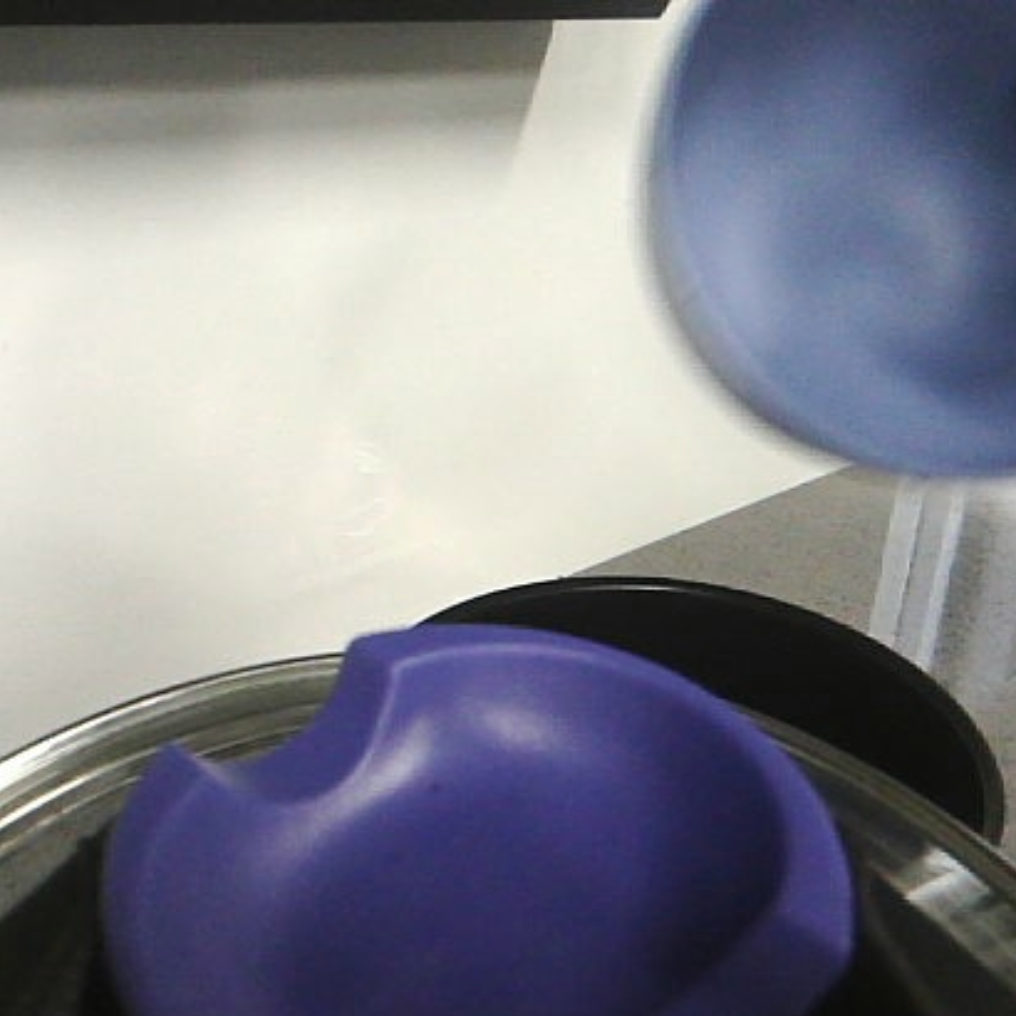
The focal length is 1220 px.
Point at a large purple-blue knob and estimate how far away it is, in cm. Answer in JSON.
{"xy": [491, 935], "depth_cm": 10.6}
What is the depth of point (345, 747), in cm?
11.3
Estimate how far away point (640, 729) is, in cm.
11.6
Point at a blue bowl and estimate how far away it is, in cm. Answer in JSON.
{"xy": [923, 286], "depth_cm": 33.1}
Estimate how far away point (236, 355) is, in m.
0.494
